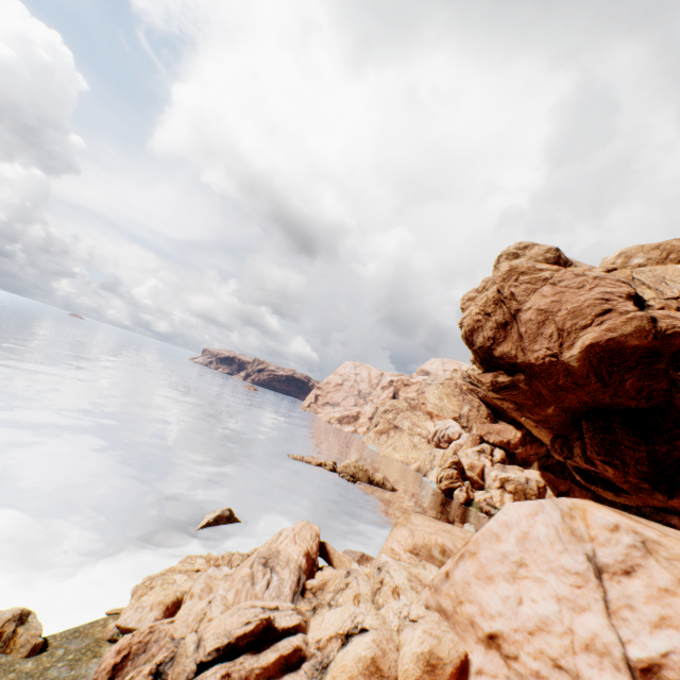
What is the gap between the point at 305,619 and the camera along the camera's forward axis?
33.9 ft

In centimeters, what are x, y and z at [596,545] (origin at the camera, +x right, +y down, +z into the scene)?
(612, 490, 811)

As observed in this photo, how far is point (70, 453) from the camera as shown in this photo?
28109 mm

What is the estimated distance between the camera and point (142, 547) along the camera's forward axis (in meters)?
19.1

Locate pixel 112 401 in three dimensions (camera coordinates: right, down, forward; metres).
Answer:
(-33.45, 8.97, 49.91)

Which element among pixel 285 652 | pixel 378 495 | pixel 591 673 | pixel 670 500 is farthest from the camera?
pixel 378 495

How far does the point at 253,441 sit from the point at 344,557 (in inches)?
1677

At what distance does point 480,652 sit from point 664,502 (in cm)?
3894

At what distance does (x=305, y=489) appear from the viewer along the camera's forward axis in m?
39.0

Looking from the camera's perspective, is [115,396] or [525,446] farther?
[525,446]

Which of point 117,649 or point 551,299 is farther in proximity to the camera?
point 551,299

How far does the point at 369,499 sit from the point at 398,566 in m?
34.9

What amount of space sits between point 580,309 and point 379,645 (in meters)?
33.3

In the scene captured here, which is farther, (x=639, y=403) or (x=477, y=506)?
(x=477, y=506)

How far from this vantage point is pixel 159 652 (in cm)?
1030

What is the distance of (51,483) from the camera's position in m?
22.5

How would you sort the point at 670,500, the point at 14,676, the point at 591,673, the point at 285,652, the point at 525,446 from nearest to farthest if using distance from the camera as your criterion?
the point at 591,673
the point at 285,652
the point at 14,676
the point at 670,500
the point at 525,446

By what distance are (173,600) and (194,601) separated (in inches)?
46.1

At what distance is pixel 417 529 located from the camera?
12828 mm

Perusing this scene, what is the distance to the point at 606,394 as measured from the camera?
32.3 meters

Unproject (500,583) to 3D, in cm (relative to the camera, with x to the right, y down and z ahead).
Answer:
(398, 603, 841)

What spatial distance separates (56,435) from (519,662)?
124ft

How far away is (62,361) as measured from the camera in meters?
67.9
